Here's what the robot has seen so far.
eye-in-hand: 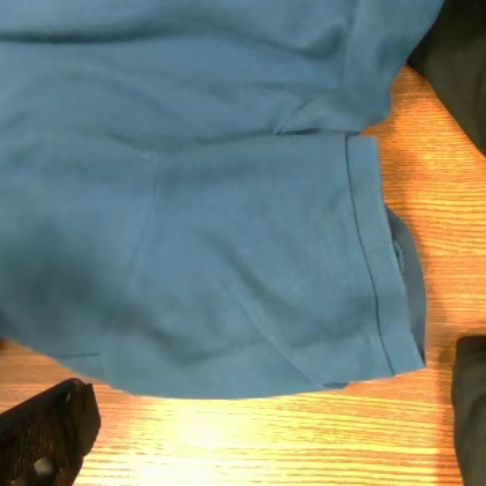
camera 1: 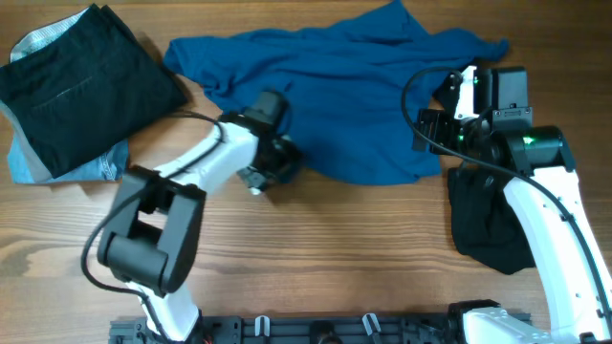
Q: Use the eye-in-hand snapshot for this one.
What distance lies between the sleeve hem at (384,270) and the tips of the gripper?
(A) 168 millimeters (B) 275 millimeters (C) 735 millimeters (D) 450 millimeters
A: (A)
